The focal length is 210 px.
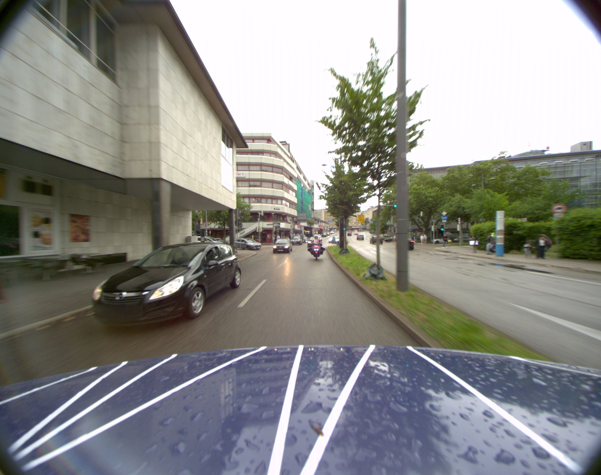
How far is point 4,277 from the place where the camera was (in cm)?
620

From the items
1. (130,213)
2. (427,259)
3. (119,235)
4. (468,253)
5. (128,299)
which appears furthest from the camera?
(468,253)

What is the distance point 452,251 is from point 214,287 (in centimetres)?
2359

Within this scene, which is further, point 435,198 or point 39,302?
point 435,198

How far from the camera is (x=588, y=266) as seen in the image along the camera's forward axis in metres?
11.0

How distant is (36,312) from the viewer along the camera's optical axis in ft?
15.1

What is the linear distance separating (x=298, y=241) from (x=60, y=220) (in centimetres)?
2850

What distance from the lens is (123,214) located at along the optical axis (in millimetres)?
11451

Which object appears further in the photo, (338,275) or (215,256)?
(338,275)

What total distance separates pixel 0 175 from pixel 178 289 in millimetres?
8657

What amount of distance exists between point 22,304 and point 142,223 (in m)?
8.68

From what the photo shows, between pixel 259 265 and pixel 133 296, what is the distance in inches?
353

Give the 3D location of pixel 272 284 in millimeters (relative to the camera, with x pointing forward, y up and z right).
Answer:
(7524, -1583, -1028)

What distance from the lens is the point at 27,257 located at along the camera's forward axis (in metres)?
7.35

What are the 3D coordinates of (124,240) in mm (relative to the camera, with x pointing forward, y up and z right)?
(11487, -21, -9664)

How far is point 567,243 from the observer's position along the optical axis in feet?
42.7

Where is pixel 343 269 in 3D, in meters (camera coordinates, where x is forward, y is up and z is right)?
(9.66, -1.36, 1.92)

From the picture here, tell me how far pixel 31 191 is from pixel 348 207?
572 inches

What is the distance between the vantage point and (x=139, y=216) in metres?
12.6

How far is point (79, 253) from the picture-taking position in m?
9.14

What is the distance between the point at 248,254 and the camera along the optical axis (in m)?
18.8

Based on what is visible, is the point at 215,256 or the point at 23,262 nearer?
the point at 215,256

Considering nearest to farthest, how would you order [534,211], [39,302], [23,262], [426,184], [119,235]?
[39,302] → [23,262] → [119,235] → [534,211] → [426,184]
